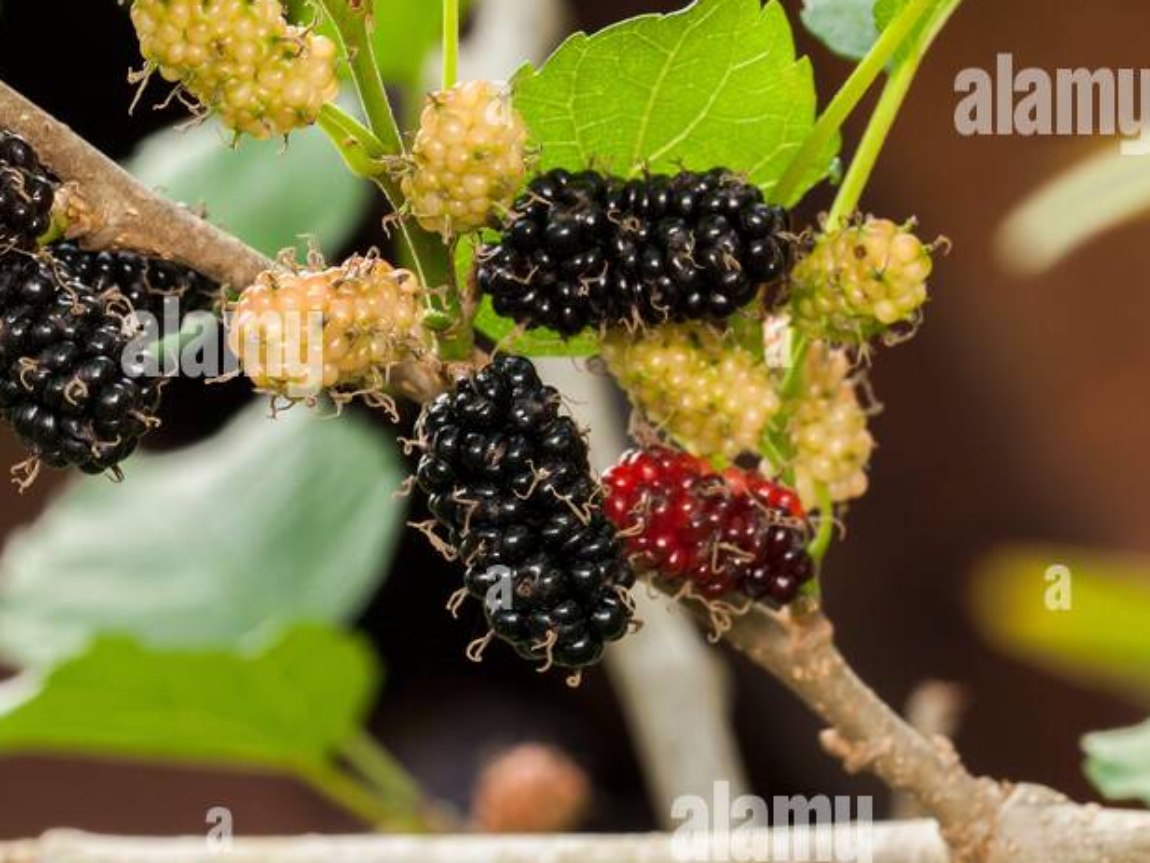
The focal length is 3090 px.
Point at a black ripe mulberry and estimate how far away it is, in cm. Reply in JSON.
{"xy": [634, 250], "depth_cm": 24.3}
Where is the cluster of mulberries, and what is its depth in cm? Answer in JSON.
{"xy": [30, 310], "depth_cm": 23.6}
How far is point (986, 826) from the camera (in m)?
0.274
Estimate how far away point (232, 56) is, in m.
0.234
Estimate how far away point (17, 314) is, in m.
0.236
